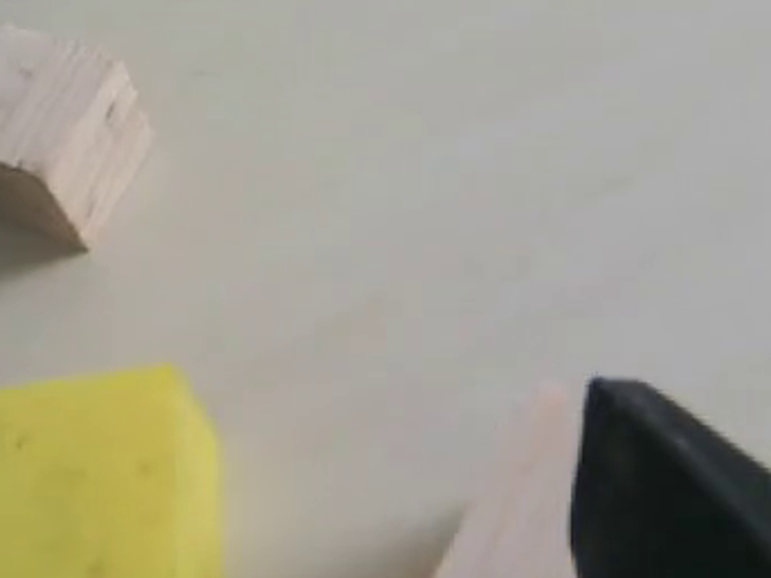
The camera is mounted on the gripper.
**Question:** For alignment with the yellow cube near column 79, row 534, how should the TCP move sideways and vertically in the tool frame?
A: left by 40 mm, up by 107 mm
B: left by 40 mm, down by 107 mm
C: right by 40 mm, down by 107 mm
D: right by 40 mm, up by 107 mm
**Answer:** B

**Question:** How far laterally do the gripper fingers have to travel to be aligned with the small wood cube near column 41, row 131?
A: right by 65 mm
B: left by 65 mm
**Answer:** B

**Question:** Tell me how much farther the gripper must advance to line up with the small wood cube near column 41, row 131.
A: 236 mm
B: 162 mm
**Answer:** A

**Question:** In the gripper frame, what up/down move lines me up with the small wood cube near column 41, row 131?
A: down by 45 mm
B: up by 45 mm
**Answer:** A

